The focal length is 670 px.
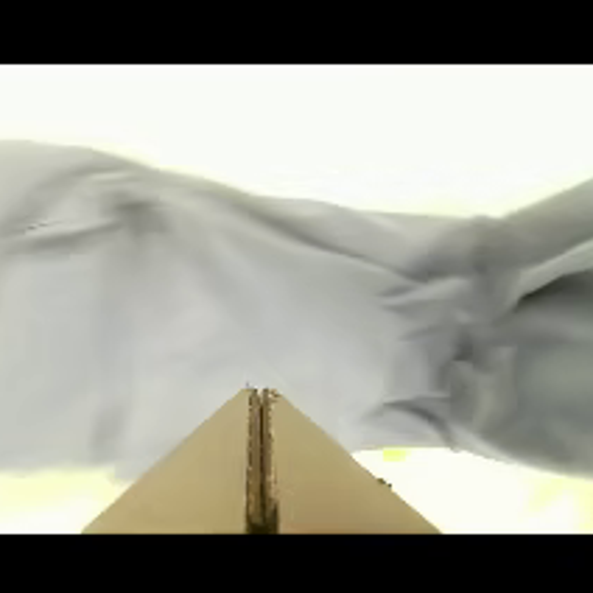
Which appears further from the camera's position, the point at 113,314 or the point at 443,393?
the point at 443,393

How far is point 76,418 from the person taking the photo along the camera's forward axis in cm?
36.0

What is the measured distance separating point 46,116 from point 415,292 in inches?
10.17

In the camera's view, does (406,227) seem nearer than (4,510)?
No

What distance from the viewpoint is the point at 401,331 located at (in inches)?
18.10

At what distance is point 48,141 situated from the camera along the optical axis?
33.4 cm

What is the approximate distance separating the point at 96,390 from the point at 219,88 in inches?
7.11

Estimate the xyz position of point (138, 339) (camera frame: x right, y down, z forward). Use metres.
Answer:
(-0.088, 0.024, 0.371)

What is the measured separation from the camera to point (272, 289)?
409 millimetres

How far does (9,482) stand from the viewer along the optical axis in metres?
0.35

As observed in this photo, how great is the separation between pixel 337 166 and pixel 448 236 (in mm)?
103

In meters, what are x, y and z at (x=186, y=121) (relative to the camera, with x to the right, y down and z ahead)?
(-0.060, -0.096, 0.368)

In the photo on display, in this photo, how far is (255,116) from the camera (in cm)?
38.8

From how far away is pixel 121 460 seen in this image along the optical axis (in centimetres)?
37.4

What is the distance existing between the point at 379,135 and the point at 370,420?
18.8cm

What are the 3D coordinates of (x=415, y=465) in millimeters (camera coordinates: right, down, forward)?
(84, 120, 477)

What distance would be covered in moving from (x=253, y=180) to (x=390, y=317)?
0.14 m

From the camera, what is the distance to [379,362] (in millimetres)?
453

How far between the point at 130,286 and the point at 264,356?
0.312ft

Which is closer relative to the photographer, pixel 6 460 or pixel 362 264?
pixel 6 460

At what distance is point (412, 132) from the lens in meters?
0.44
